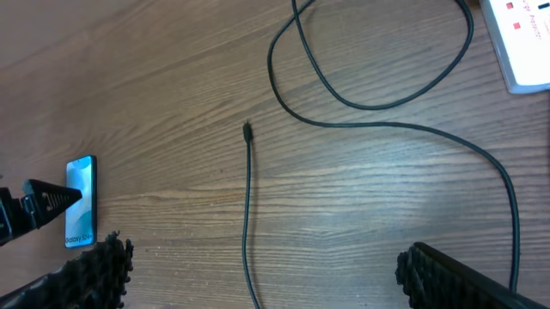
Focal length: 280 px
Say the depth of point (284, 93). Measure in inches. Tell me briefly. The z-distance from the camera to point (284, 93) is 14.7 in.
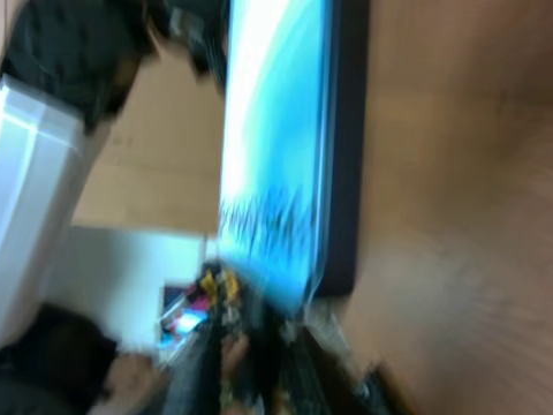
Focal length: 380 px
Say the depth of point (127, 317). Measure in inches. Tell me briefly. The z-distance from the camera to point (127, 317) is 138.4 in.
